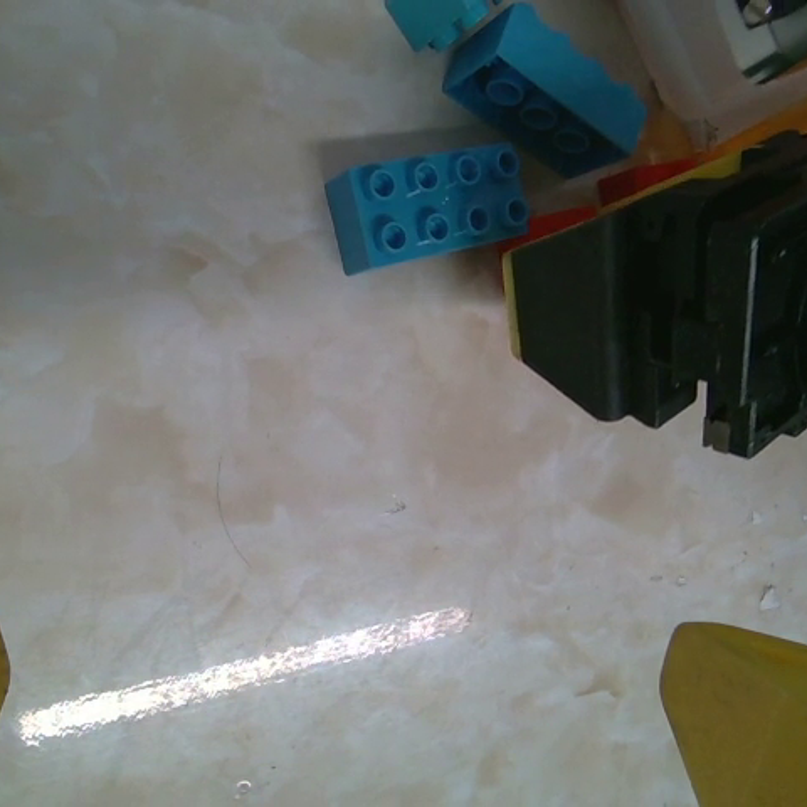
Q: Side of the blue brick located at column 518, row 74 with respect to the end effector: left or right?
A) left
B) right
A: B
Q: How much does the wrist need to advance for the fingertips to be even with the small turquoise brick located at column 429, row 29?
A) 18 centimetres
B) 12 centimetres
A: A
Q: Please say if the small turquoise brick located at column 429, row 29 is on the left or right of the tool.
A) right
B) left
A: A
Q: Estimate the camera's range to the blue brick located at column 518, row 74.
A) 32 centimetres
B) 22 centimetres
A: B
